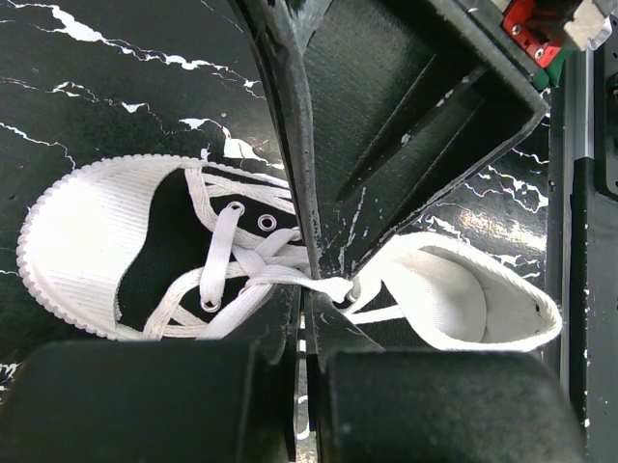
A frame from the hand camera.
The shoe at (117, 241) closer than 2 in to the fingertips? no
